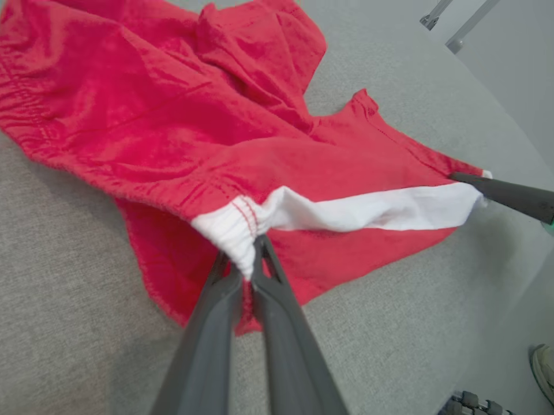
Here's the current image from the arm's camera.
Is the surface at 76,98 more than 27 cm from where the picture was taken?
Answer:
no
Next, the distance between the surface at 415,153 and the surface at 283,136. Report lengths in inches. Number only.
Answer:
6.2
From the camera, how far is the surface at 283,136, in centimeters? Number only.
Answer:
17.3
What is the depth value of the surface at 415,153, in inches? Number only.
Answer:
10.7
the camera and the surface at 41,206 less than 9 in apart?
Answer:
yes
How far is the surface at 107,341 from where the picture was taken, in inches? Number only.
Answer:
4.6
